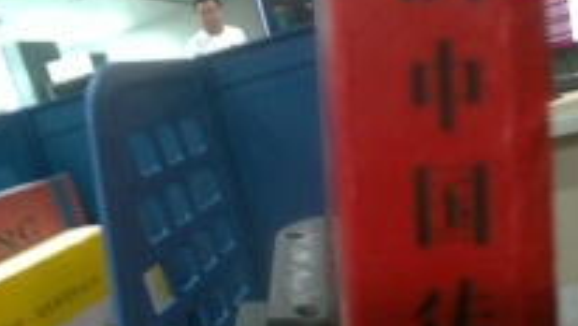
Q: Give me the depth of the surface at x=113, y=170. [m] Tell me briefly.
A: Seen from the camera, the surface at x=113, y=170 lies at a depth of 0.164 m.
Q: Find the depth of the surface at x=228, y=63. [m] Tell me briefly.
A: The distance from the camera to the surface at x=228, y=63 is 0.234 m.
Q: For this image, determine the depth of the surface at x=166, y=66. [m] Tell me briefly.
A: The z-distance from the camera to the surface at x=166, y=66 is 0.207 m.
